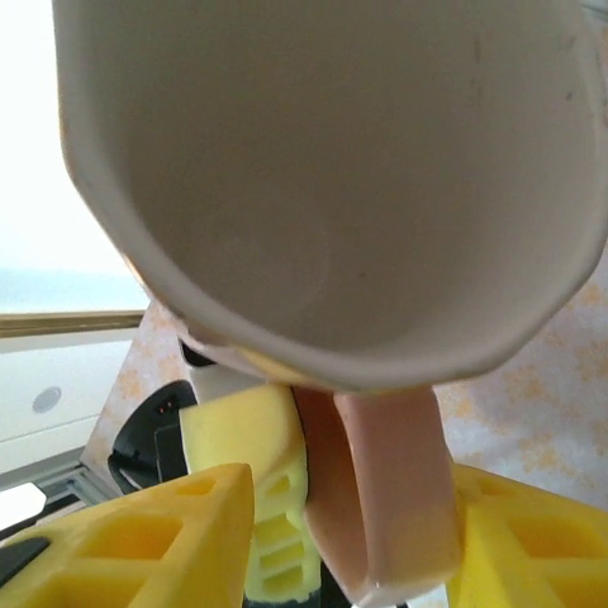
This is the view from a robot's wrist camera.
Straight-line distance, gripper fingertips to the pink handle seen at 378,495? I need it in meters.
0.023
